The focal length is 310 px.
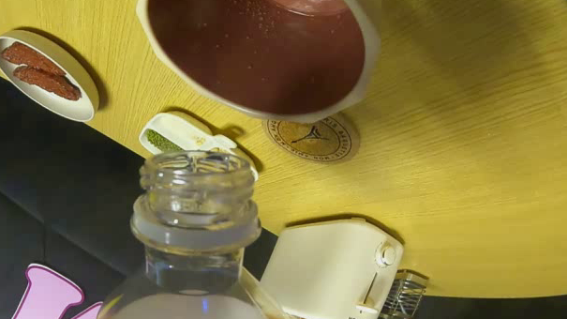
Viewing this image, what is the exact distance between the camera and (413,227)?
41.5cm

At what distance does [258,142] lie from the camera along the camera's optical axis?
0.366 m

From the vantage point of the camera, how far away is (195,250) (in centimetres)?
7.6

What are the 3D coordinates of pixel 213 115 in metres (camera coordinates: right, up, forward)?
(-0.078, 0.058, 0.343)

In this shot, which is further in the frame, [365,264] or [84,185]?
[84,185]

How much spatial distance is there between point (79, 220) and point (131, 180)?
155 millimetres

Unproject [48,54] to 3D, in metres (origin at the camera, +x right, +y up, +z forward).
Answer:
(-0.256, 0.154, 0.261)

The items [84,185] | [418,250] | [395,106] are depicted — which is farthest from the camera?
[84,185]

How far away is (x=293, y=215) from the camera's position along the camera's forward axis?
56.2cm

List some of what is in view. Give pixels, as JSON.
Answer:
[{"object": "light wood table", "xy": [486, 152]}, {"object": "cup", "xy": [264, 22]}]

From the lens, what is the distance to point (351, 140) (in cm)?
28.7

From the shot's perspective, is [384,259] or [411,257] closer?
[384,259]

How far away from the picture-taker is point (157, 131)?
0.388 m

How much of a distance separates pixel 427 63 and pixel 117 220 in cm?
62.9

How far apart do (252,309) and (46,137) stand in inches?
27.83

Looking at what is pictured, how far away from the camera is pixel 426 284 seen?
0.609 meters

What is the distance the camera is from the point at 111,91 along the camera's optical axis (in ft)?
1.175

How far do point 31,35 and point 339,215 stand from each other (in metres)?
0.521
